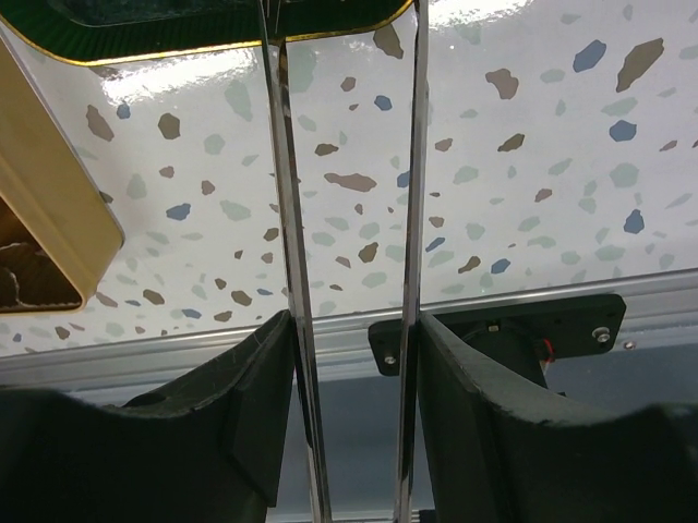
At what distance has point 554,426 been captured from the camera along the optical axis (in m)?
0.045

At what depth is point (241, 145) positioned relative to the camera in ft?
0.799

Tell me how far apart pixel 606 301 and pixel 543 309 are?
0.152 ft

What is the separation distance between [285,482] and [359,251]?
0.456 m

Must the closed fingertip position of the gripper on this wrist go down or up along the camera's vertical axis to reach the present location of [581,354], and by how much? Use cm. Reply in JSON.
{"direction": "down", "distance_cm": 5.8}

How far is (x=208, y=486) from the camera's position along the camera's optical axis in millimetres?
64

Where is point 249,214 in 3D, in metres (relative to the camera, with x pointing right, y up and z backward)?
(-0.071, 0.035, -0.279)

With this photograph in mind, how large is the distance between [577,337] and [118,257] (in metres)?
0.365

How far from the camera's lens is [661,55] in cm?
20.6

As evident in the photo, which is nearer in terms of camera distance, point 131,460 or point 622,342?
point 131,460

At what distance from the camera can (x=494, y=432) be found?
0.061m

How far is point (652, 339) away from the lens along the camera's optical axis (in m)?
0.361

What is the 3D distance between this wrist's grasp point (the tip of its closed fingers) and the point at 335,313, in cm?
20.2

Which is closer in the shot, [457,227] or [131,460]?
[131,460]

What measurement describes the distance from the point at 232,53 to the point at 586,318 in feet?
1.024

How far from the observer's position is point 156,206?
0.902 ft

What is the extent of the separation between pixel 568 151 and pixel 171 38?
8.42 inches

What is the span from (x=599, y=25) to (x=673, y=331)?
0.273 meters

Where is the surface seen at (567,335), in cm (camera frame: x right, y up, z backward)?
(17.4, -5.5, -35.3)

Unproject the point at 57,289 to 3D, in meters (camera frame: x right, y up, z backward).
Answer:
(-0.191, -0.013, -0.269)

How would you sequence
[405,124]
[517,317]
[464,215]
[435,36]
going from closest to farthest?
[435,36], [405,124], [464,215], [517,317]

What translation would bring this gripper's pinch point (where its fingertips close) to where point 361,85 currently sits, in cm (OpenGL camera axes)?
(0.3, 11.1, -6.9)

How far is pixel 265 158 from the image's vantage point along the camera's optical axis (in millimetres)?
249

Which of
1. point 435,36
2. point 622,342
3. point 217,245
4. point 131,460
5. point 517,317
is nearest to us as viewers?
point 131,460

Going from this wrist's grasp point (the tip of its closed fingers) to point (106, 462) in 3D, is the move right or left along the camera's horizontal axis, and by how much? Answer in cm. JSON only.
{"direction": "left", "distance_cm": 2.4}

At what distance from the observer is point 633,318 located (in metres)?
0.344

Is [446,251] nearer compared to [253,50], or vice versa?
[253,50]
